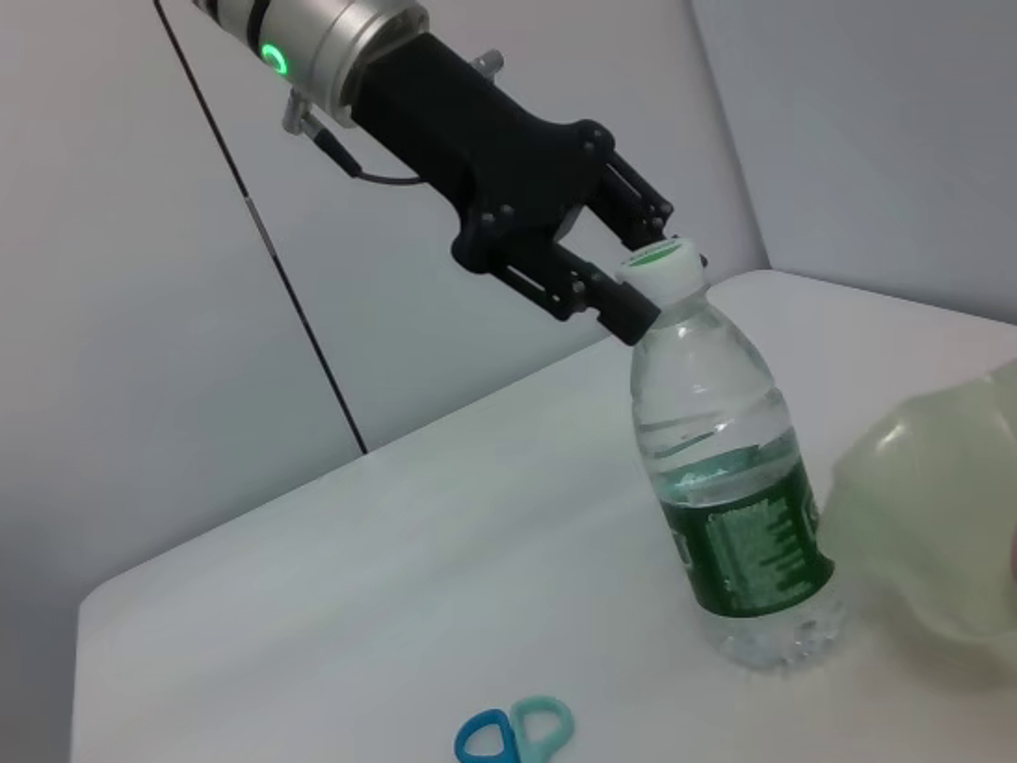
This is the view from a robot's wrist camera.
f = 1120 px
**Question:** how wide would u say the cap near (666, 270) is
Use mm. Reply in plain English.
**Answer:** The cap near (666, 270) has a width of 26 mm.

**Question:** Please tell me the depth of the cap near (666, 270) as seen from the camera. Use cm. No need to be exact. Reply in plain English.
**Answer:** Relative to the camera, the cap near (666, 270) sits at a depth of 41 cm.

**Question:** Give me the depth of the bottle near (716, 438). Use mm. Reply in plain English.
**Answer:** The estimated depth of the bottle near (716, 438) from the camera is 426 mm.

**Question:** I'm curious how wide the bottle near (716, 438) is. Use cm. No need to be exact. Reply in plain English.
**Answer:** Side to side, the width of the bottle near (716, 438) is about 6 cm.

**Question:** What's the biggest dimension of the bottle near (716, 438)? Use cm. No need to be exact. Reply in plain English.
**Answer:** In real life, the bottle near (716, 438) is about 18 cm long.

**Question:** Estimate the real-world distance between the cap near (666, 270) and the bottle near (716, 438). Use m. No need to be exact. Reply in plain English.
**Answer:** Taking depth into account, the cap near (666, 270) and the bottle near (716, 438) are 0.07 m apart.

